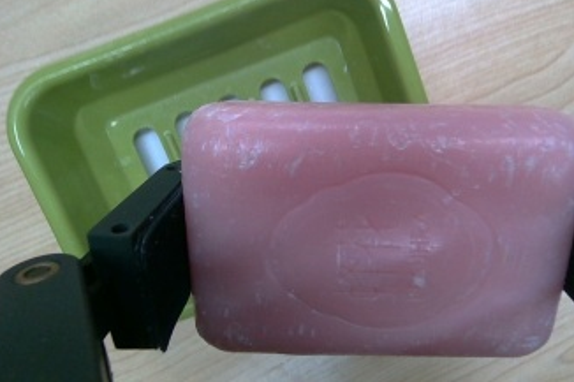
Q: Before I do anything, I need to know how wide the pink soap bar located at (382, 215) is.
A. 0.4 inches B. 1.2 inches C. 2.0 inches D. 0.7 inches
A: C
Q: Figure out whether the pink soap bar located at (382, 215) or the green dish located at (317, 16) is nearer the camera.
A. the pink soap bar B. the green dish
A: A
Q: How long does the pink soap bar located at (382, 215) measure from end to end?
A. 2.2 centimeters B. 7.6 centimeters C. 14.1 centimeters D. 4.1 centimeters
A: B
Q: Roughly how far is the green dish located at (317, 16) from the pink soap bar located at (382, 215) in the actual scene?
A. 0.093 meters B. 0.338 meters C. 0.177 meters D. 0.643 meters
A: A
